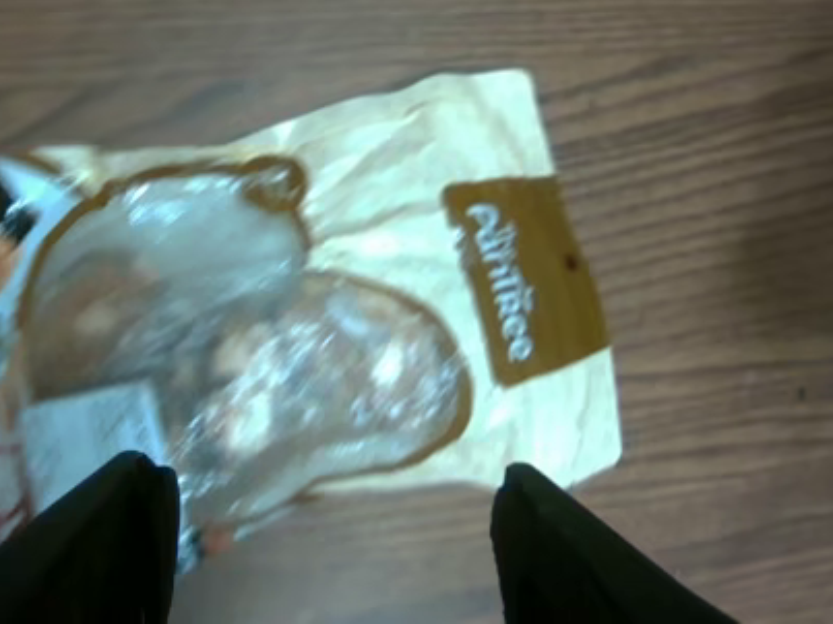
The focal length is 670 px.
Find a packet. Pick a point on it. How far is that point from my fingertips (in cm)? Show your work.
Where the fingertips would meet: at (319, 490), depth ≈ 9.5 cm
Packet: at (286, 306), depth ≈ 23.7 cm
Forward = object depth - fingertip depth = 23.7 - 9.5 = 14.2 cm
Right of the fingertips ≈ -1.3 cm
Down from the fingertips ≈ -1.5 cm
Distance = sqrt(forward^2 + right^2 + down^2) = sqrt(14.2^2 + (-1.3)^2 + (-1.5)^2) = 14.3 cm
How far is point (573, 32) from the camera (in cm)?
27.0
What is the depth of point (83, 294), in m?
0.226
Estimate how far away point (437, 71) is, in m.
0.258
